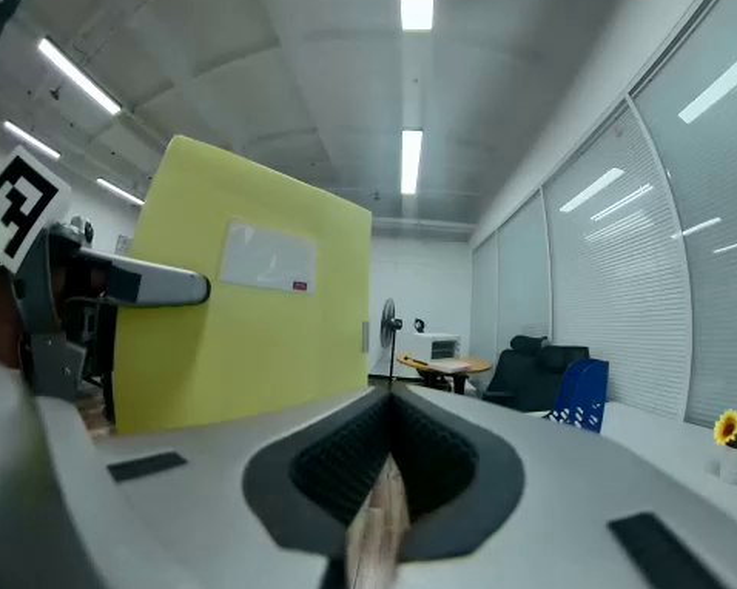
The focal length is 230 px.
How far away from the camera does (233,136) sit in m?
2.889

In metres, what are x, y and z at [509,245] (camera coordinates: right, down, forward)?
(1.522, -0.506, 2.217)

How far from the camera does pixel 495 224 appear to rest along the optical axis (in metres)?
2.572

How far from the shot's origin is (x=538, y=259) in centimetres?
166.8

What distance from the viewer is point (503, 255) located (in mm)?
2365

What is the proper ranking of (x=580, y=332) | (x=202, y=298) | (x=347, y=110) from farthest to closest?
1. (x=347, y=110)
2. (x=580, y=332)
3. (x=202, y=298)

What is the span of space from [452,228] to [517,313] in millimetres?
2014

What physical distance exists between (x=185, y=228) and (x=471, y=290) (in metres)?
3.752

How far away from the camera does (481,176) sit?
3.083 metres

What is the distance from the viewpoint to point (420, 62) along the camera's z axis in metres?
1.652

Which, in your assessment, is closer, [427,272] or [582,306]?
[582,306]

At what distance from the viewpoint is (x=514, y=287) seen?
81.79 inches

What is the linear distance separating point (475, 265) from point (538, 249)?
1.607 metres

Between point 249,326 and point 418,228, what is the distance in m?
3.800

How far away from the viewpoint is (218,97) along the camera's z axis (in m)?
2.171

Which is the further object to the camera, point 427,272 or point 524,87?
point 427,272

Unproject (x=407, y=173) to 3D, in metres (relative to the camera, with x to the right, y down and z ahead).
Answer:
(0.435, -1.377, 2.412)

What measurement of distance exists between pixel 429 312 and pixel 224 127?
13.817 feet

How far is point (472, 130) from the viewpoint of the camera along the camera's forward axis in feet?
7.721

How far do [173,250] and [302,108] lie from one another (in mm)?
3271

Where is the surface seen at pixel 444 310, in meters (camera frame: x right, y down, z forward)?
(1.168, 0.262, 3.470)

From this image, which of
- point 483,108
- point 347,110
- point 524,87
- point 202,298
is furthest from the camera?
point 347,110

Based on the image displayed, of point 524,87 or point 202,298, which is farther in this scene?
point 524,87
